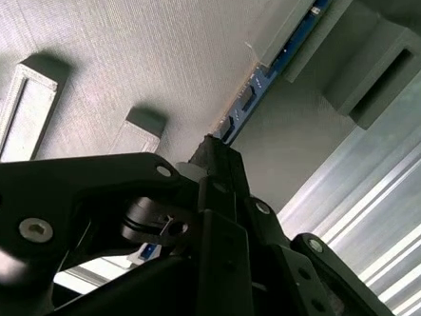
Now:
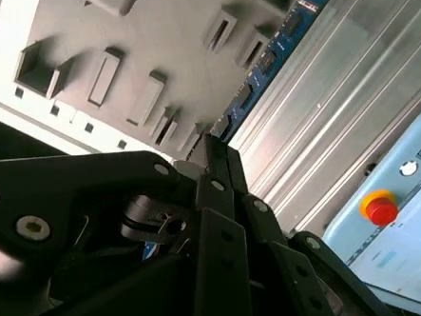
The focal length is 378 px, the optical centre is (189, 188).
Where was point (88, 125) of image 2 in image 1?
hidden
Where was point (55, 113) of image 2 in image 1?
out of view
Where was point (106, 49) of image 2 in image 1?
[28, 60]
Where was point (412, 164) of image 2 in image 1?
out of view
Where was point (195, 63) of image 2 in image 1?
[231, 94]
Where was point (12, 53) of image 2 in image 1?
out of view
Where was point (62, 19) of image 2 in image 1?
out of view
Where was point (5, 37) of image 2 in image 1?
out of view
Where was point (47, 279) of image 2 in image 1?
on the gripper
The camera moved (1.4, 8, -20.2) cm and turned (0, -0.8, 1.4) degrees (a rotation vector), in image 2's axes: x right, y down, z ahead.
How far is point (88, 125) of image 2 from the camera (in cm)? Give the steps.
Match in image 1: hidden, so can't triangulate
Estimated depth ≈ 41.2 cm
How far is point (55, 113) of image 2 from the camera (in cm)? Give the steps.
Match in image 1: out of view, so can't triangulate
Estimated depth ≈ 40.8 cm
